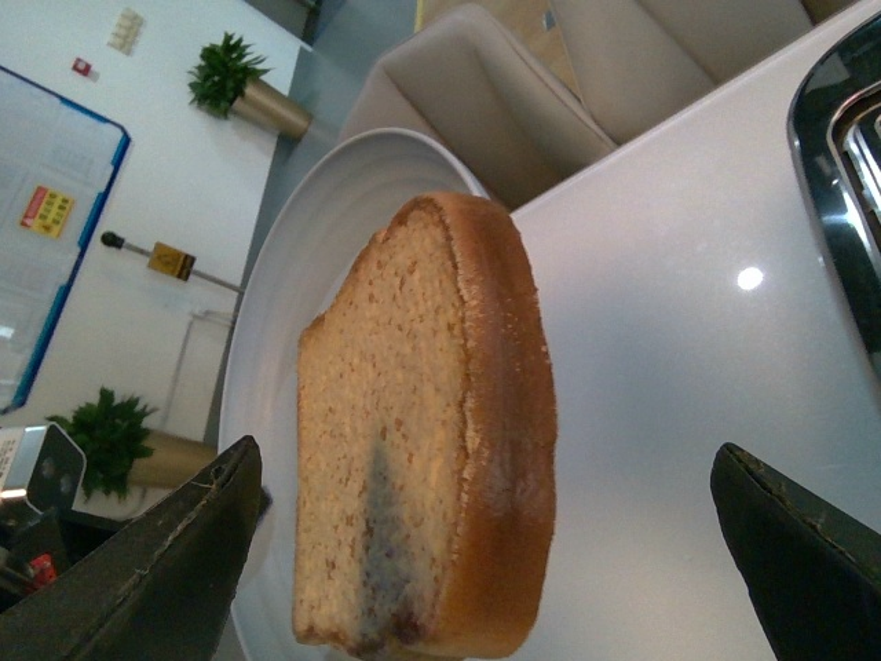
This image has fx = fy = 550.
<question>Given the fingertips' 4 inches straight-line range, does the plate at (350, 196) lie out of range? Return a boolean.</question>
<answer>True</answer>
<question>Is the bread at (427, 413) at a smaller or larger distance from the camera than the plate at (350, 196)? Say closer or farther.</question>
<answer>Closer.</answer>
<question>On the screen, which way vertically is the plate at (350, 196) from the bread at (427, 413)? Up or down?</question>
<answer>Up.</answer>
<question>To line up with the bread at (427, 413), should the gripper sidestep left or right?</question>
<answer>Left.</answer>
